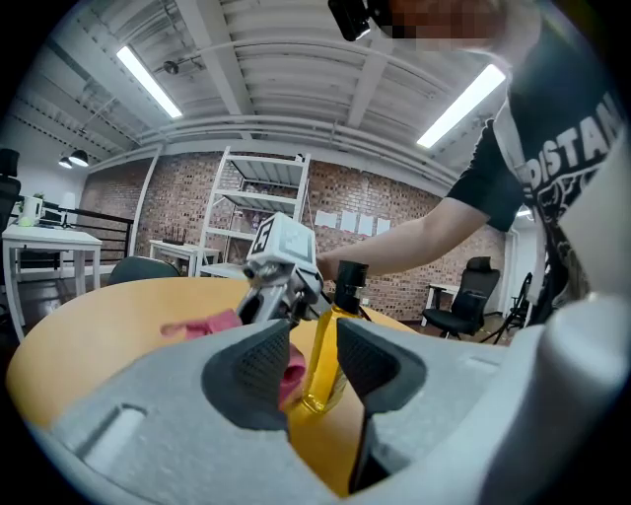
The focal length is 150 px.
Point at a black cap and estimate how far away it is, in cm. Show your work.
Position in the image: (351, 274)
Edges: (346, 311), (354, 262)
Size in the image = √((354 - 346)² + (311 - 262)²) = 50 px
True size ≈ 5.4 cm
Depth = focal length × true size / size in the image = 150 × 5.4 / 50 = 16.2 cm
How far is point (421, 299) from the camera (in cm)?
222.5
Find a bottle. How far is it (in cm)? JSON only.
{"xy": [325, 383], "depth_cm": 13.6}
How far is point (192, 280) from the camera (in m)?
0.551
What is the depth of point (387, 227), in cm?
219.3
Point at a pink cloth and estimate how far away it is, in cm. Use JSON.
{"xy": [227, 320], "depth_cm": 12.1}
